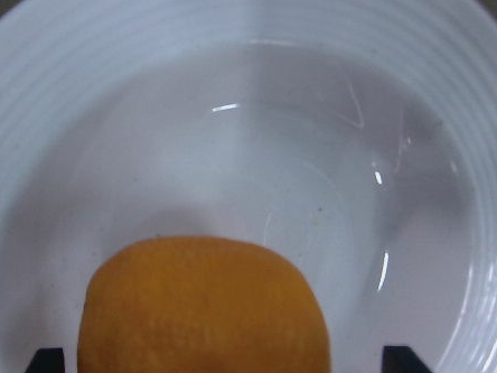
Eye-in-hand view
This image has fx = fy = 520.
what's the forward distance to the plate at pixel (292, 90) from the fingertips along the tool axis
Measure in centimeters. 0.9 cm more.
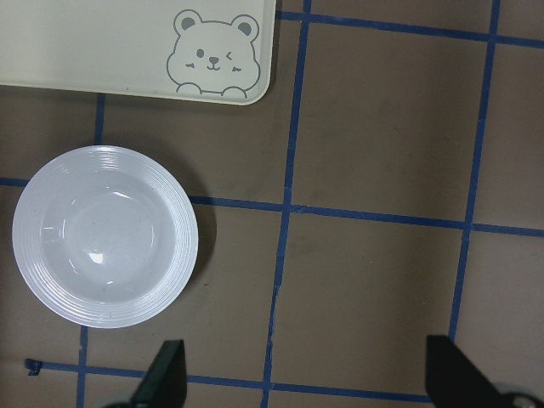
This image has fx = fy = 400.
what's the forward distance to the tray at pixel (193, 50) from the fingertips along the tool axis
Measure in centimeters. 35.5 cm more.
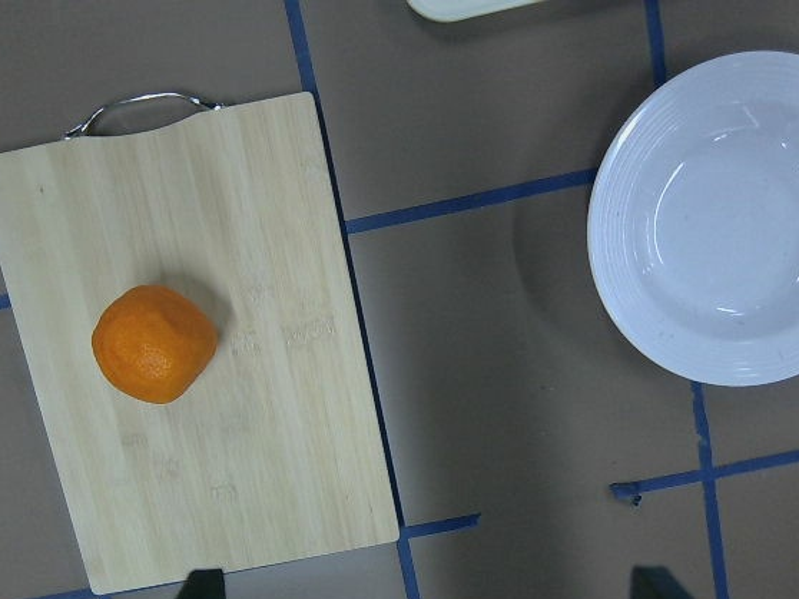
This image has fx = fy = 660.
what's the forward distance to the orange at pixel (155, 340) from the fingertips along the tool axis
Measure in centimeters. 26.6 cm more.
